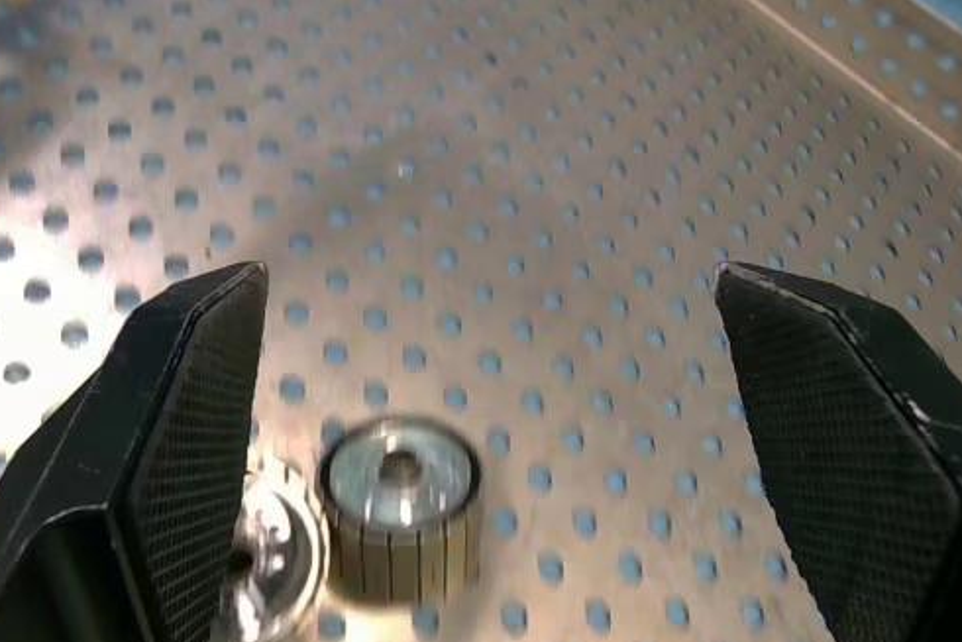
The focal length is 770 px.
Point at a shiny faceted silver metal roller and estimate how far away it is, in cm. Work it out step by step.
Pixel: (399, 481)
Edges: (397, 417), (404, 601)
Size in pixels = sqrt((404 - 397)^2 + (601 - 417)^2) = 184 px
Physical size ≈ 3.8 cm
Distance from the camera = focal length * physical size / size in pixels = 770 * 3.8 / 184 = 15.9 cm
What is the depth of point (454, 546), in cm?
16.2
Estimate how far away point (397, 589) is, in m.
0.159
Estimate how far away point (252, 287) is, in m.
0.097
